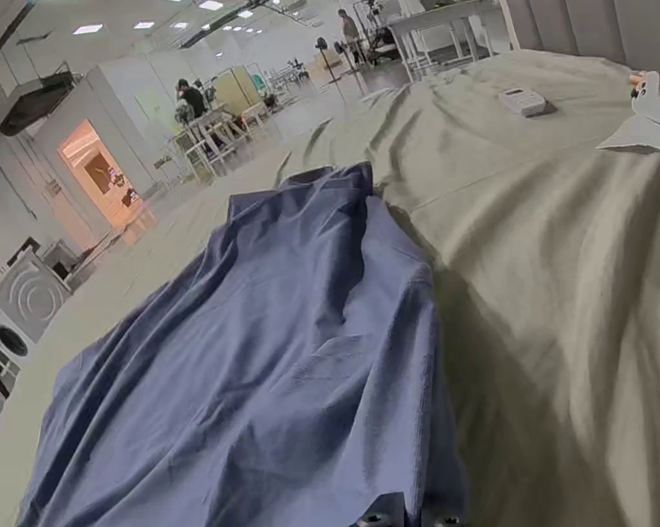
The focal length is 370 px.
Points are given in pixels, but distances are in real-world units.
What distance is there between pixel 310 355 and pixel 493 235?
6.76 inches

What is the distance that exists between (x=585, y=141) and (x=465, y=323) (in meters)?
0.29

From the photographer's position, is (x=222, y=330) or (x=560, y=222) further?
(x=222, y=330)

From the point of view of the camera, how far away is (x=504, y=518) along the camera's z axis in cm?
12.0

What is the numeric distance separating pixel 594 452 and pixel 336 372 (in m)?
0.15

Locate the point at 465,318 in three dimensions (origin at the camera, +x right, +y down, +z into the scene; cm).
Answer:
(8.8, 3.5, 22.5)

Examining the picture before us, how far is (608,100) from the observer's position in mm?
400

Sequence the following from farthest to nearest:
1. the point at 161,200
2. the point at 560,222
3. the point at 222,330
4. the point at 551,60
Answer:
1. the point at 161,200
2. the point at 551,60
3. the point at 222,330
4. the point at 560,222

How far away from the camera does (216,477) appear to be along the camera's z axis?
0.19 m

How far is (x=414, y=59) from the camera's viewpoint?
191.04 inches

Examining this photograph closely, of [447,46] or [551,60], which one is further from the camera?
[447,46]

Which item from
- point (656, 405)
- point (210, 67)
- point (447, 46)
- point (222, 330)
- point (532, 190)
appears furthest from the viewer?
point (210, 67)

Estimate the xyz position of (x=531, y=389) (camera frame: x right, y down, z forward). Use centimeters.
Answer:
(10.5, 6.4, 16.3)

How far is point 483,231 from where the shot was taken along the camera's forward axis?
28.5 centimetres

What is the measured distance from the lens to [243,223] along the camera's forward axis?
0.49 metres

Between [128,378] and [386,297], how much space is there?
0.33 meters

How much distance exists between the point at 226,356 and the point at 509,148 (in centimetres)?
38.1

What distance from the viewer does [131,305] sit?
624 mm

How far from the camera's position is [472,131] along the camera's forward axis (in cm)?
47.7

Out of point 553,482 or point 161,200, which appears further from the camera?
point 161,200

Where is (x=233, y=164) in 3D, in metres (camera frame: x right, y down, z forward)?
(-1.332, -1.358, 4.887)

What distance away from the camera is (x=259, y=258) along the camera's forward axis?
0.45m

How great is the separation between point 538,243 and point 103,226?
838.3 cm
